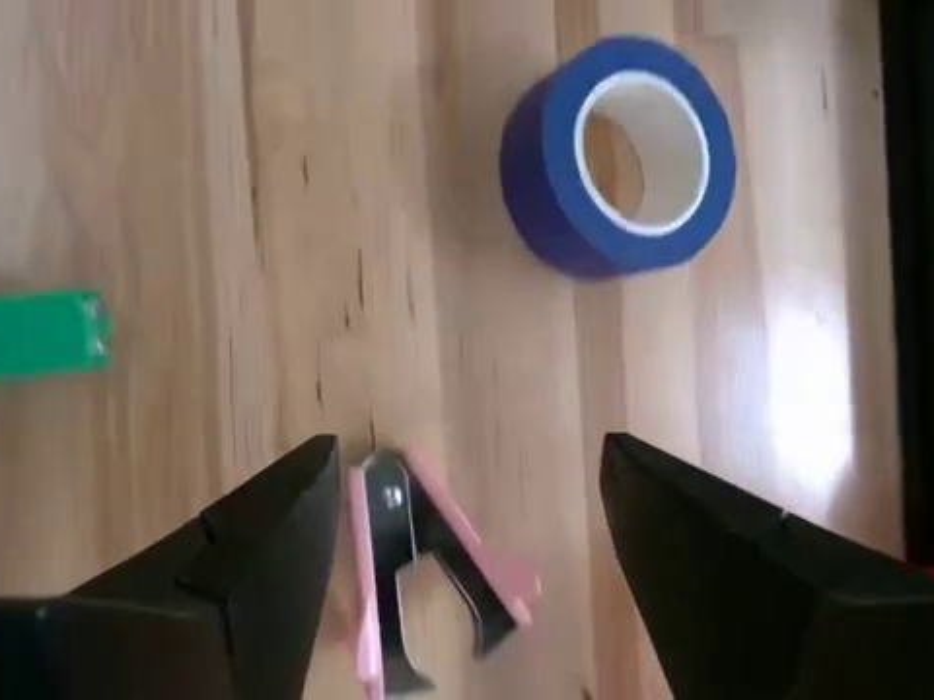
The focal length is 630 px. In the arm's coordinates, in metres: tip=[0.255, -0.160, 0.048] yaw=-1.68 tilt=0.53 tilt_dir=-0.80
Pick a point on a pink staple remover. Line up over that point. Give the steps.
Pink staple remover: pixel (411, 524)
Where the gripper would land: (382, 433)
Offset right in the picture ≈ 0.003 m
Offset up in the picture ≈ -0.022 m
Picture right, in the arm's axes = (cos(yaw), sin(yaw)) = (cos(-1.68), sin(-1.68)) = (-0.109, -0.994)
Picture up, in the arm's axes = (-sin(yaw), cos(yaw)) = (0.994, -0.109)
Move = offset right × picture right + offset up × picture up = 0.003 × (-0.109, -0.994) + (-0.022) × (0.994, -0.109) = (-0.022, -0.001) m
New position = tip + move = (0.255, -0.160) + (-0.022, -0.001) = (0.233, -0.161) m
Distance to move = √((-0.022)² + (-0.001)²) = 0.022 m
Lined up before moving (within 0.02 m)? 0.022 ≥ 0.02, so no
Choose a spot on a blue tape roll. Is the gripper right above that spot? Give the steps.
Blue tape roll: pixel (631, 80)
Where the gripper would land: (382, 433)
Offset right in the picture ≈ 0.057 m
Offset up in the picture ≈ 0.092 m
Picture right, in the arm's axes = (cos(yaw), sin(yaw)) = (cos(-1.68), sin(-1.68)) = (-0.109, -0.994)
Picture up, in the arm's axes = (-sin(yaw), cos(yaw)) = (0.994, -0.109)
Move = offset right × picture right + offset up × picture up = 0.057 × (-0.109, -0.994) + 0.092 × (0.994, -0.109) = (0.085, -0.067) m
New position = tip + move = (0.255, -0.160) + (0.085, -0.067) = (0.340, -0.227) m
Distance to move = √(0.085² + (-0.067)²) = 0.108 m
Lined up (within 0.02 m)? 0.108 ≥ 0.02, so no
